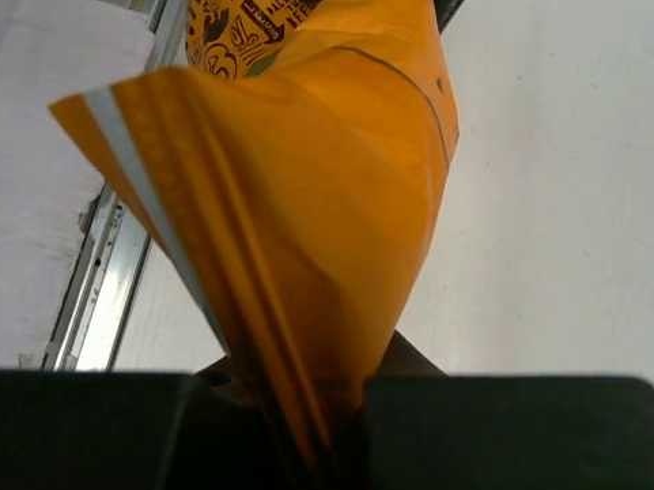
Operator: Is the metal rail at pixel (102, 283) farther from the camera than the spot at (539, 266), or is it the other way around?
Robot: The spot at (539, 266).
